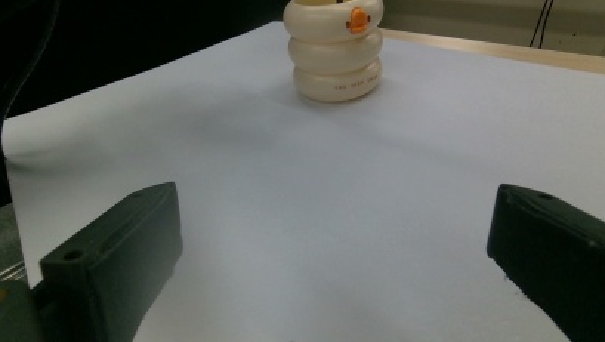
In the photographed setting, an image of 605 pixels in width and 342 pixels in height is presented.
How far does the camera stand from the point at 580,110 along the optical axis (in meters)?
0.280

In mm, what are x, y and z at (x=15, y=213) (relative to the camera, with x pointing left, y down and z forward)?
(250, 37, 279)

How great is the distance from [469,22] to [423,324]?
4.996 feet

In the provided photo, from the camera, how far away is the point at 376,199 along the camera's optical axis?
0.233m

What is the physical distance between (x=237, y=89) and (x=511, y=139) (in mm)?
310

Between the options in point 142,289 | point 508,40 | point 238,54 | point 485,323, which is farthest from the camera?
point 508,40

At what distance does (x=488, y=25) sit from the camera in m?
1.299

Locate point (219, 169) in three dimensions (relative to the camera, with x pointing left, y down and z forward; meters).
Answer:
(0.074, -0.001, 0.287)

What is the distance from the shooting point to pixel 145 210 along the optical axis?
2.92 inches

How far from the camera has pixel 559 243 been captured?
0.223 ft

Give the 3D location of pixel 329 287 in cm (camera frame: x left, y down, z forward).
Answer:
(-1.5, 6.7, 18.4)

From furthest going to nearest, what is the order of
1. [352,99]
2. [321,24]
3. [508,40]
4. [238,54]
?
[508,40] > [238,54] > [352,99] > [321,24]

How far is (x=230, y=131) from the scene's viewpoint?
33.7 cm

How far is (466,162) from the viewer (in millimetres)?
249

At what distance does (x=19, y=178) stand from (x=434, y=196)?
391mm

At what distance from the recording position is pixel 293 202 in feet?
0.794

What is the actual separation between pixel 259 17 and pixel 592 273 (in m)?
1.077

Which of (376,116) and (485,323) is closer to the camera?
(485,323)

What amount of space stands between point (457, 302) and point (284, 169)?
0.161 m

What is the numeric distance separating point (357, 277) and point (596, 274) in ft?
0.439

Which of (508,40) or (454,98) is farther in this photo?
(508,40)

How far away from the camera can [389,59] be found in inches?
16.73

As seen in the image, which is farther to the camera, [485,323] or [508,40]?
[508,40]
